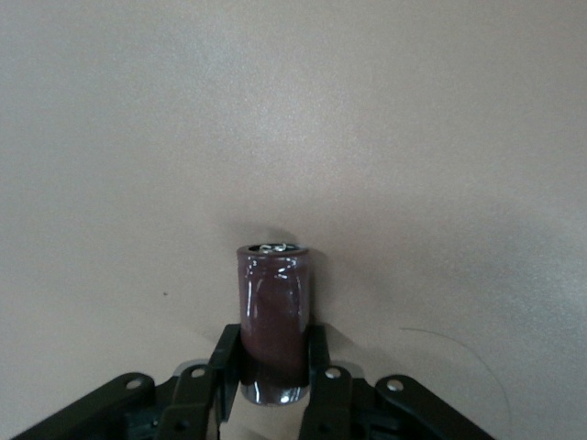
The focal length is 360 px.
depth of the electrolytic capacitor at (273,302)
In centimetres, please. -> 13.7 centimetres.
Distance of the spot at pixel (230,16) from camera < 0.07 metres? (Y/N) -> N.
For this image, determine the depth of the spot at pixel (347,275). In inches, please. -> 6.2 inches.
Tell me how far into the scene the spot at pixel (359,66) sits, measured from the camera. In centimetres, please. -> 14.7 centimetres.
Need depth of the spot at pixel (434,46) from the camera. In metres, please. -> 0.142 metres.
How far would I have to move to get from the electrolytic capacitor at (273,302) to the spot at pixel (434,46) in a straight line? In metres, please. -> 0.121 metres.
